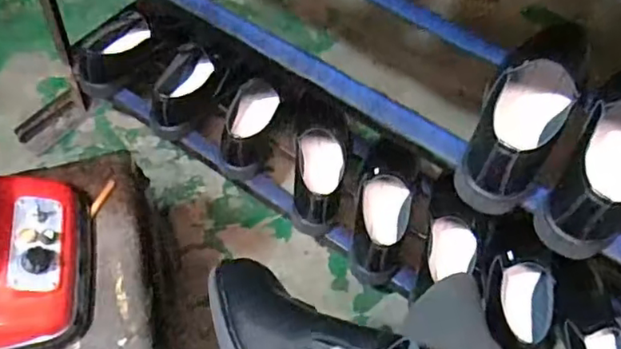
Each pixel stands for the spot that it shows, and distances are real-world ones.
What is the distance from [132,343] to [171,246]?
1.171 ft

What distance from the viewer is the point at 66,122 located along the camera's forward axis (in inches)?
42.71

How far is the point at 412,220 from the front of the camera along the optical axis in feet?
2.993

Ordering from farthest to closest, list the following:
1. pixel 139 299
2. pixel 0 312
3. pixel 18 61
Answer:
pixel 18 61 > pixel 139 299 > pixel 0 312

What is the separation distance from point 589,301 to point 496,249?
0.445 ft

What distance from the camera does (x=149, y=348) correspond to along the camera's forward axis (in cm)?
62.7

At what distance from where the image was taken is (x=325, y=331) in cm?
39.0

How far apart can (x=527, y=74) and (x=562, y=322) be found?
35.0 cm

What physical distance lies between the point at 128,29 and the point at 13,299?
0.583m

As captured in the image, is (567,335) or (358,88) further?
(567,335)

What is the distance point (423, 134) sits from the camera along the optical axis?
0.660 m

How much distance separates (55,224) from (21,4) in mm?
814

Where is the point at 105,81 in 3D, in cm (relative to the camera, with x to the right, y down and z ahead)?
(-33.3, -15.2, 97.6)

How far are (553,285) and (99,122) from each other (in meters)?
0.815

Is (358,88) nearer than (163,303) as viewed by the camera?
Yes

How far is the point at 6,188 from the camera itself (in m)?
0.632

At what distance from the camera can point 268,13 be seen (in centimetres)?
133.0

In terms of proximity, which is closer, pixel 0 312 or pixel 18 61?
pixel 0 312

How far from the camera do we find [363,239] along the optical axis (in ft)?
2.774

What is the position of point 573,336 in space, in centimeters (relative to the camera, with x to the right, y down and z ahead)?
(35.0, 21.6, 79.7)

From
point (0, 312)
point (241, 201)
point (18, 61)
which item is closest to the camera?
point (0, 312)

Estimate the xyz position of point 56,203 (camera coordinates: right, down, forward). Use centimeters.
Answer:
(-27.3, 3.1, 64.9)

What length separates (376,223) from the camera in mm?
905
